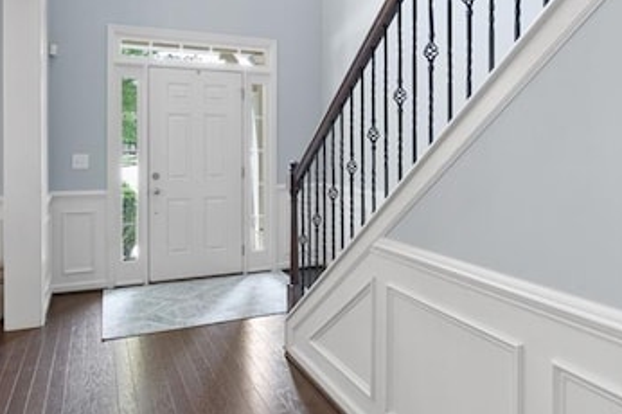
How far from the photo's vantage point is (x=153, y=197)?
4491 millimetres

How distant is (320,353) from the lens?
8.85ft

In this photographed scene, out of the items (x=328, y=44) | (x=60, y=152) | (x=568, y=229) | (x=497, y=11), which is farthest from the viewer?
(x=328, y=44)

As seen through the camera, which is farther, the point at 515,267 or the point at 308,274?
the point at 308,274

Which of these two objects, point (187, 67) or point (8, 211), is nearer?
point (8, 211)

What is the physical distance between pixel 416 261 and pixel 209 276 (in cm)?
325

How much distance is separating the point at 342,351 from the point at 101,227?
275 centimetres

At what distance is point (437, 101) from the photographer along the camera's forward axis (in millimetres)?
3498

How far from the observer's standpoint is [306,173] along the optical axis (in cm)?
297

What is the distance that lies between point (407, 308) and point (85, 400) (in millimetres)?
1694

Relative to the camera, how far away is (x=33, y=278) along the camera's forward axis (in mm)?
3379

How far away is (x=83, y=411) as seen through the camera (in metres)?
2.47

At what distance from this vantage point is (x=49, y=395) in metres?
2.61

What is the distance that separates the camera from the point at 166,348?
3188mm

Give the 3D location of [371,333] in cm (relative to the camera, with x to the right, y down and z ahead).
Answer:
(25, 53, 222)

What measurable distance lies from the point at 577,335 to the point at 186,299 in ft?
10.9

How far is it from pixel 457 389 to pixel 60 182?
3651mm

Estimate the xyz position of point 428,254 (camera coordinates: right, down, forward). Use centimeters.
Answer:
(41, 16, 180)

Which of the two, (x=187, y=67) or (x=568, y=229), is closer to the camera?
(x=568, y=229)

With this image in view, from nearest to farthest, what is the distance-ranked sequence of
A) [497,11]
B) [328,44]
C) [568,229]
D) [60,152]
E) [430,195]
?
[568,229] < [430,195] < [497,11] < [60,152] < [328,44]

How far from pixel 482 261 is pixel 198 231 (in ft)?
11.5

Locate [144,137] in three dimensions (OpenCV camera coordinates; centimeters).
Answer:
(-150, -64, 440)

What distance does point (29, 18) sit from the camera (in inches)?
122
